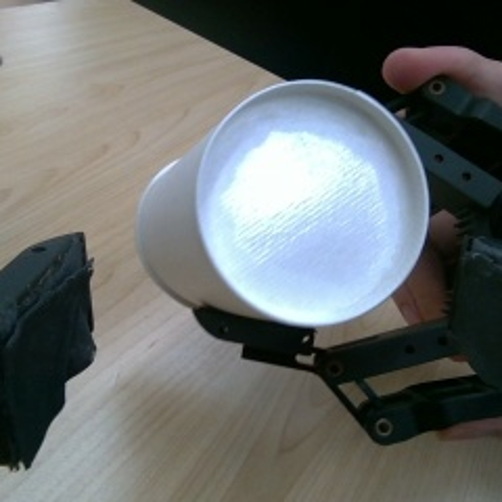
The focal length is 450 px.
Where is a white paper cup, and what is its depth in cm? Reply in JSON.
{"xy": [283, 216], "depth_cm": 11.3}
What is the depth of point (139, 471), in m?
0.186
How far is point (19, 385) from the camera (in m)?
0.071
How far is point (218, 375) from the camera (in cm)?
22.6
